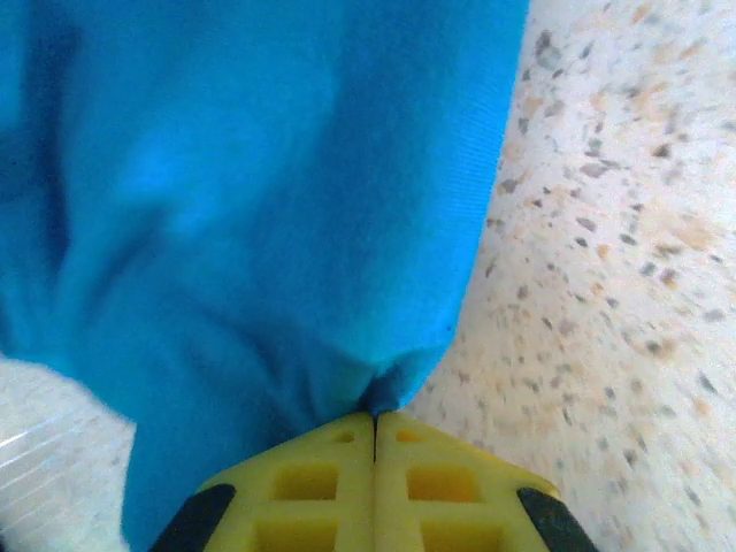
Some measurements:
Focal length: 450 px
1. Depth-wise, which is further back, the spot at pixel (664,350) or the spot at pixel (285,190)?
The spot at pixel (285,190).
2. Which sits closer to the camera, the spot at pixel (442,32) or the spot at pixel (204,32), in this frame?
The spot at pixel (442,32).
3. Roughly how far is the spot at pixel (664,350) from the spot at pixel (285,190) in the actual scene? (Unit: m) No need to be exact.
0.08 m.
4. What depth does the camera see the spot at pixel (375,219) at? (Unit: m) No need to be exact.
0.09 m.
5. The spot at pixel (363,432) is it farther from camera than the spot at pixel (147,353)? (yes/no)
No.
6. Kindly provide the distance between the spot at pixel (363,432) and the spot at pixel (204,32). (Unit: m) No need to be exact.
0.10 m.
